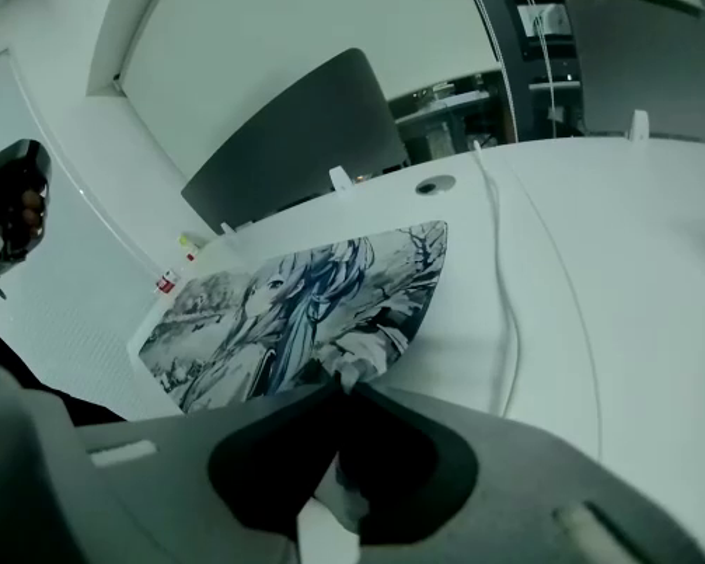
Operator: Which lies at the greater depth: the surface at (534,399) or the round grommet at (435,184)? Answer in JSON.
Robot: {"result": "round grommet at (435,184)"}
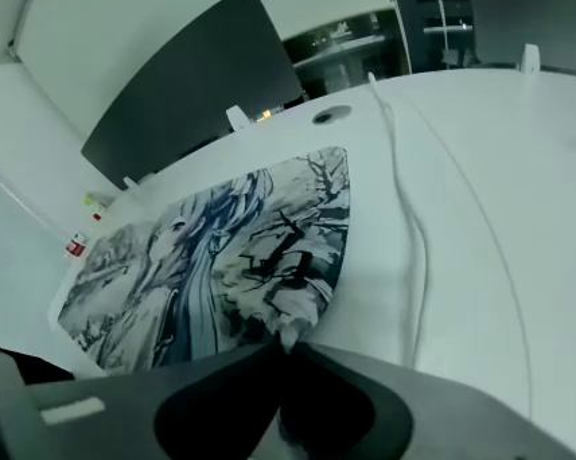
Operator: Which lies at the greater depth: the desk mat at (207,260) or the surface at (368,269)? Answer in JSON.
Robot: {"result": "desk mat at (207,260)"}
